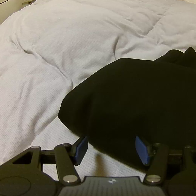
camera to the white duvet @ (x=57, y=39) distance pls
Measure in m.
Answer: 0.384 m.
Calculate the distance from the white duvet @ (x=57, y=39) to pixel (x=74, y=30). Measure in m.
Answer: 0.056 m.
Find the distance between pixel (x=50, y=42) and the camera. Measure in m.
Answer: 0.392 m.
